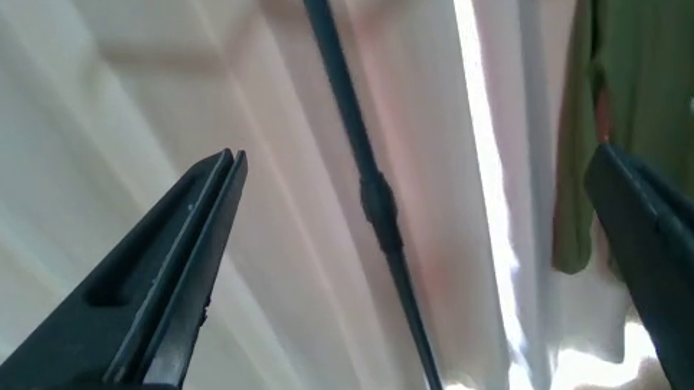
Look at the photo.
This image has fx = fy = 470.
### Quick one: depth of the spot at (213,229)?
138 mm.

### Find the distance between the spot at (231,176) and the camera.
154 mm.

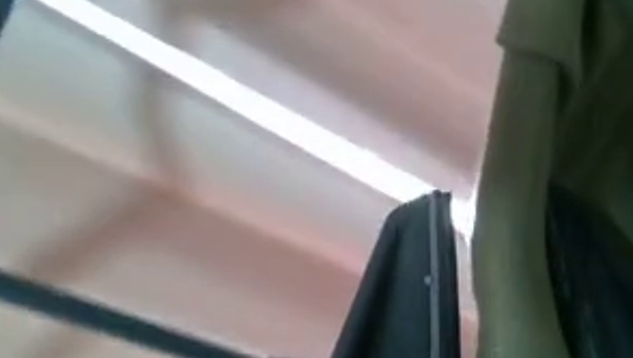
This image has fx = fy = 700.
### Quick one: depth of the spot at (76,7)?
547 mm.

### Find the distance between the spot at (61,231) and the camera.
631 mm.

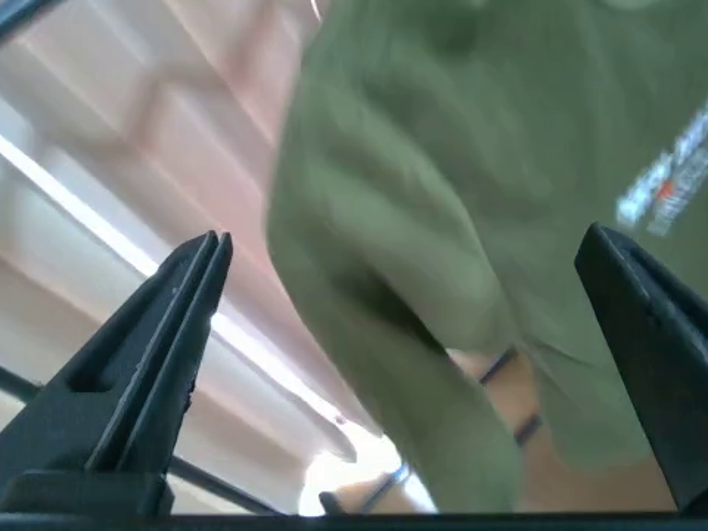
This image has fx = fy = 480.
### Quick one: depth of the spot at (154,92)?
610 mm.

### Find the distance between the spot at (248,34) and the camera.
654 mm.

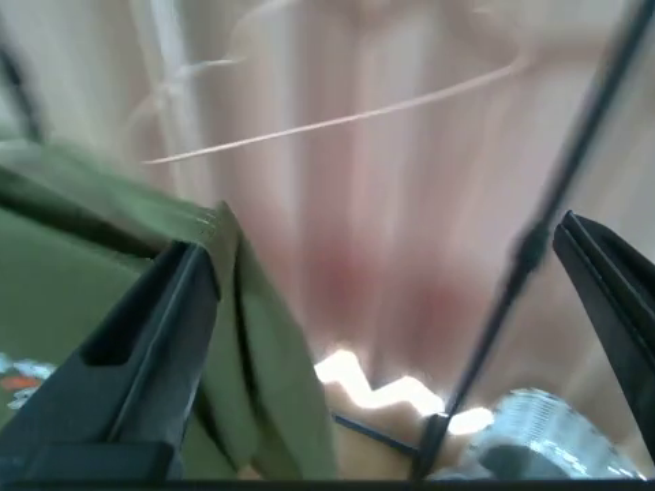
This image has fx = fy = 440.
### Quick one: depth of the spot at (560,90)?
520 mm.

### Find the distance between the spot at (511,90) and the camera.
536 mm.

